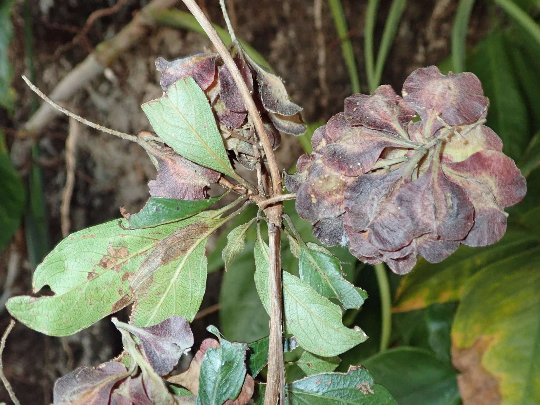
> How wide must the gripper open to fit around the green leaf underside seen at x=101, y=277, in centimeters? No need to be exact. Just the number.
3
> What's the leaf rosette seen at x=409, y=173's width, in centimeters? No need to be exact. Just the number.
6
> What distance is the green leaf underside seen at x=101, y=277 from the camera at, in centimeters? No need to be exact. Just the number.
20
